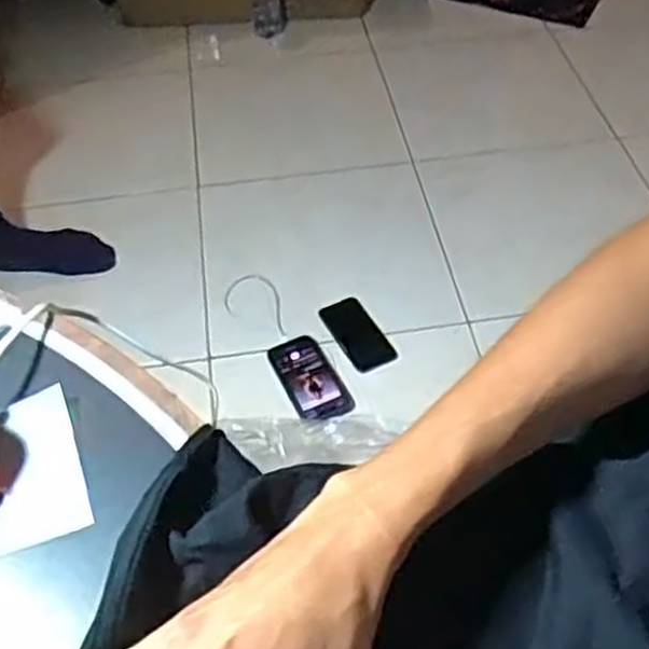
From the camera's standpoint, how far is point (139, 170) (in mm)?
1460

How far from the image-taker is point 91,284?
134.3 centimetres

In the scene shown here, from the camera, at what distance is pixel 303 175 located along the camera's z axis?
147.9 centimetres

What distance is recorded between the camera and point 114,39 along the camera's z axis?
189.2cm

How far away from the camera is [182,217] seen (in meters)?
1.42

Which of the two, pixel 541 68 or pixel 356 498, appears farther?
pixel 541 68

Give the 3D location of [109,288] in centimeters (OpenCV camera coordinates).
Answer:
(-35.4, -6.2, 134.8)

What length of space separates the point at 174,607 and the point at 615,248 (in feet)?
0.96

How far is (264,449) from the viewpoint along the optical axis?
89.5cm

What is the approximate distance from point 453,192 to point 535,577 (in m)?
1.15

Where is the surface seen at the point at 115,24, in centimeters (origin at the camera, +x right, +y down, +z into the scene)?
(-48.3, -70.1, 188.0)

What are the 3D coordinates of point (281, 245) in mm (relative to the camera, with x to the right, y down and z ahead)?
(-71, -137, 1376)

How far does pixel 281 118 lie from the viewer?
1567mm

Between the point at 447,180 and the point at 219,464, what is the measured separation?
1142mm

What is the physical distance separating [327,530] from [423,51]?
1.56 metres

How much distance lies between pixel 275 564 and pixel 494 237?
3.794ft

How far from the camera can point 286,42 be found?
1.73m

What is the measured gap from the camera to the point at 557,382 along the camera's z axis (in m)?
0.41

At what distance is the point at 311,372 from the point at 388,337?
0.14 m
